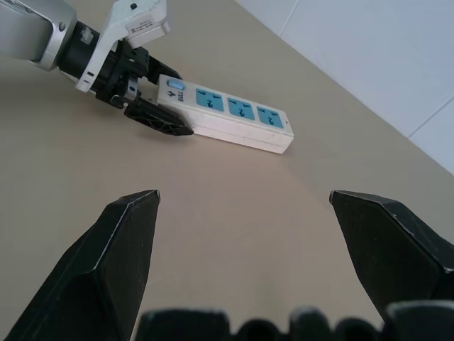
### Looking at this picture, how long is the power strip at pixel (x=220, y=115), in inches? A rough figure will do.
7 in

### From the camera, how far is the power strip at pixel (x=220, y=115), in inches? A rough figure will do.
13 in

